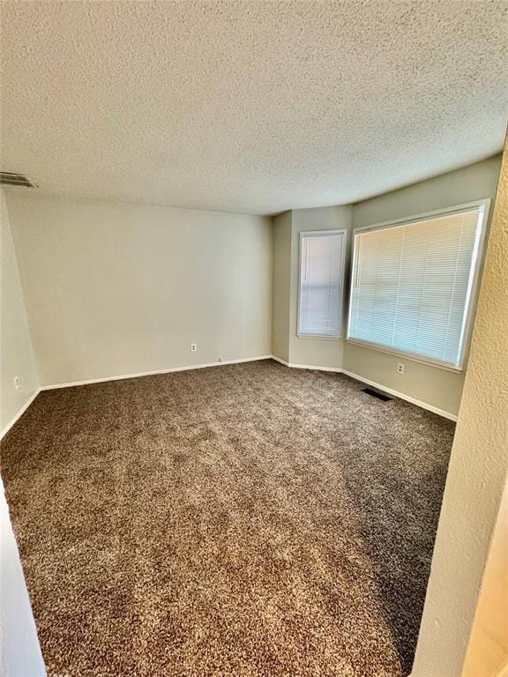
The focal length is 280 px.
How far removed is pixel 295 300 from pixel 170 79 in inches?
122

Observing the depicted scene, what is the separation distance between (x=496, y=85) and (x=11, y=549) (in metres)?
2.64

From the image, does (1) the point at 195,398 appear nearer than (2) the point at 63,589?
No

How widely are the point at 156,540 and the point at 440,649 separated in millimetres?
1275

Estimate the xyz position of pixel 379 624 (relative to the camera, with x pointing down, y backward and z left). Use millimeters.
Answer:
(1153, -1123, -506)

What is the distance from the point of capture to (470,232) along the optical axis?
98.0 inches

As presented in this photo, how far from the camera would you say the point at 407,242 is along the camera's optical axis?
304 centimetres

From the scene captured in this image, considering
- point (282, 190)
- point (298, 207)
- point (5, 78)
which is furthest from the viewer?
point (298, 207)

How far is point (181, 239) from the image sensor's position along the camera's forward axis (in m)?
3.95

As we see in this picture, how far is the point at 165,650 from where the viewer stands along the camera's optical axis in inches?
40.9

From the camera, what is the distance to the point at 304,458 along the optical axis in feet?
7.10

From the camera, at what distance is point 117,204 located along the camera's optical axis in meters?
3.56

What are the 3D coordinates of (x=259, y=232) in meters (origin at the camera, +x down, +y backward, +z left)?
(-1.69, -4.43, -0.09)

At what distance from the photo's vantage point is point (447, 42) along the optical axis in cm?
118

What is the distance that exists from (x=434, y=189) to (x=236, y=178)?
6.39ft

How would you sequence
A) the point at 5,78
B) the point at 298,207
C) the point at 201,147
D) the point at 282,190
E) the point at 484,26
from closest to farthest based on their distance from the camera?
the point at 484,26 < the point at 5,78 < the point at 201,147 < the point at 282,190 < the point at 298,207

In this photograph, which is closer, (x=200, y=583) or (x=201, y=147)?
(x=200, y=583)

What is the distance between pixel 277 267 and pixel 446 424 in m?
3.06

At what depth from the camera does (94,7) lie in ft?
3.33

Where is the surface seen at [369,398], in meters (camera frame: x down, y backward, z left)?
(0.70, -3.21, -1.34)

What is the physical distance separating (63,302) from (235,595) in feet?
11.7

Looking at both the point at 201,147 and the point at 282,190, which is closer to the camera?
the point at 201,147

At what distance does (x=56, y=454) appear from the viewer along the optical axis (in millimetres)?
2242
